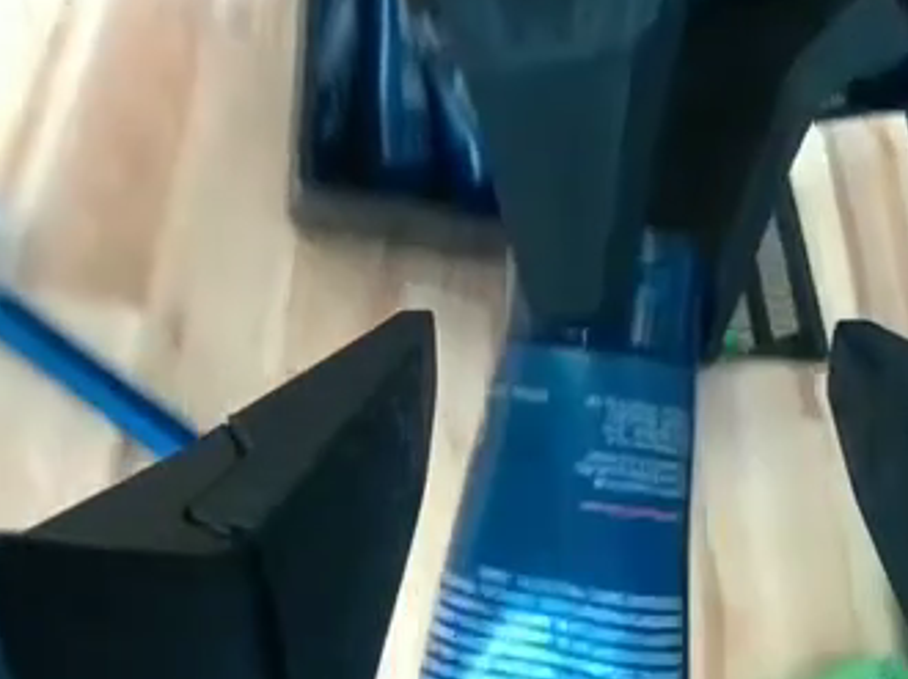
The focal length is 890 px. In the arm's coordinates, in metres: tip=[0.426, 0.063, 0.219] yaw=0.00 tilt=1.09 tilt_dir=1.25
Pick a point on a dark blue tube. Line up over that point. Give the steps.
Dark blue tube: pixel (559, 608)
Going straight down, the gripper lands at: (575, 414)
Offset right in the image ≈ 0.003 m
Offset up in the image ≈ -0.022 m
Image right, in the arm's axes = (cos(yaw), sin(yaw)) = (cos(0.00), sin(0.00)) = (1.000, 0.000)
Image up, in the arm's axes = (-sin(yaw), cos(yaw)) = (0.000, 1.000)
Move = offset right · image right + offset up · image up = 0.003 · (1.000, 0.000) + (-0.022) · (0.000, 1.000) = (0.003, -0.022) m
Goal = tip + move = (0.426, 0.063) + (0.003, -0.022) = (0.429, 0.041) m
Length of the move = √(0.003² + (-0.022)²) = 0.022 m
Lined up before the move (within 0.02 m)? 0.022 ≥ 0.02, so no
